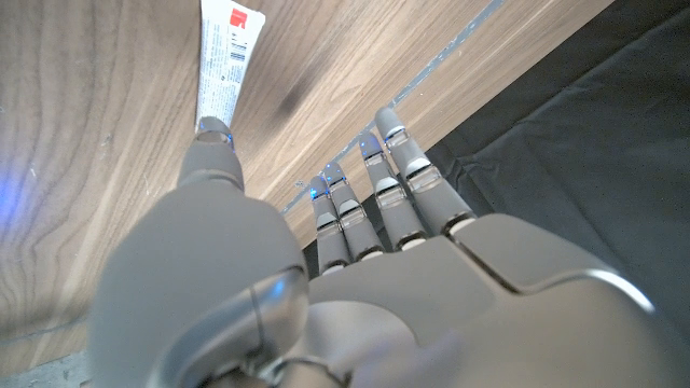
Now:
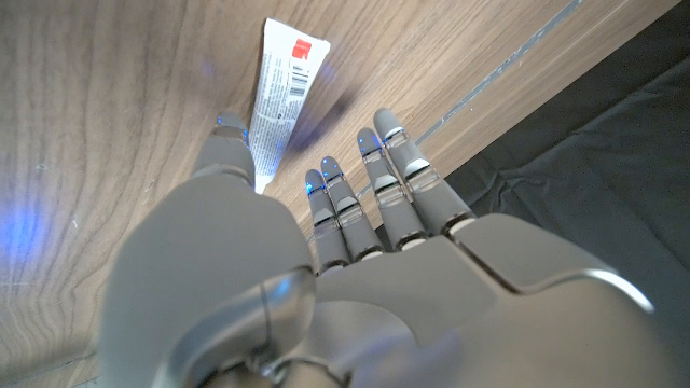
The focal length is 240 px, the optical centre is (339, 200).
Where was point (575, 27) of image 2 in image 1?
[506, 22]
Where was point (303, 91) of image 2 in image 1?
[243, 56]
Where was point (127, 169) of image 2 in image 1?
[83, 121]
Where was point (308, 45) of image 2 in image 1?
[244, 15]
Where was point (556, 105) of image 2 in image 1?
[506, 96]
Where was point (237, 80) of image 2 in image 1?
[182, 42]
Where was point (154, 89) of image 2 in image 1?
[103, 44]
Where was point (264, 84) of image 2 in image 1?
[206, 47]
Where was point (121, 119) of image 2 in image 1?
[73, 69]
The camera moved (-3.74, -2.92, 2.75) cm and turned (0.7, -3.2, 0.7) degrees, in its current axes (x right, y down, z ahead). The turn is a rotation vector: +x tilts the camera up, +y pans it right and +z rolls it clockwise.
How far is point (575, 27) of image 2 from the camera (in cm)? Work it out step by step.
Same point in image 1: (506, 22)
Lens distortion: small, but non-square pixels can throw off triangulation
Depth: about 27.1 cm
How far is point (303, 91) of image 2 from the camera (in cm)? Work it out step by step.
Same point in image 1: (243, 56)
Lens distortion: small, but non-square pixels can throw off triangulation
Depth: about 15.3 cm
